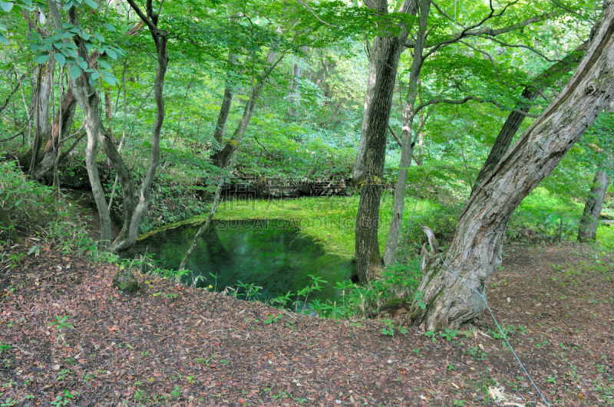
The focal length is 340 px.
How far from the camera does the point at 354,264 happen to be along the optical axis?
22.9 ft

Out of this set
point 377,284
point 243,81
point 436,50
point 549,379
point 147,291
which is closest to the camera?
point 549,379

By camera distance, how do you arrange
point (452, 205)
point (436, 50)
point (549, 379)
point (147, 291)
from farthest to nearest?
point (452, 205) > point (436, 50) > point (147, 291) > point (549, 379)

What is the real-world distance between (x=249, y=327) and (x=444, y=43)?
14.5 ft

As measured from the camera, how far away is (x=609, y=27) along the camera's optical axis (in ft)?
7.81

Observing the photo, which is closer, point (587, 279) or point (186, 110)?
point (587, 279)

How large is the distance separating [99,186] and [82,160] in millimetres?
3268

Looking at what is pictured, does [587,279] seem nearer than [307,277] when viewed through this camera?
Yes

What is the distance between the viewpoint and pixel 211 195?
1002cm

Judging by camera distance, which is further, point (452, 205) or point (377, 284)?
point (452, 205)

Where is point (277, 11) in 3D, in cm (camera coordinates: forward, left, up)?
(512, 45, 293)

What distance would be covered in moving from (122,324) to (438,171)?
4525 millimetres

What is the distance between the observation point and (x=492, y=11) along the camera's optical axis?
13.9 feet

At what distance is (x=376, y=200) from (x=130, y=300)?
3.92 metres

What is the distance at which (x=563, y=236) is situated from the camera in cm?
741

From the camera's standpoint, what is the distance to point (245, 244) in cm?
797

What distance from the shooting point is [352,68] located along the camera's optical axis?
1708cm

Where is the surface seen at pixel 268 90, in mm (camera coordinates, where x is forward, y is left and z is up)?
(6227, 718, 2106)

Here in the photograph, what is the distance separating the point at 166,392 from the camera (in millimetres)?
2141

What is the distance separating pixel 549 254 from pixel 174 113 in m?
8.59

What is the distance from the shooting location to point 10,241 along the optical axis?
10.1 ft

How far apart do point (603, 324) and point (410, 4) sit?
185 inches

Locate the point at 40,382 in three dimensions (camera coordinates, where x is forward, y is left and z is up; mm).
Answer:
(2027, 1610, -1084)
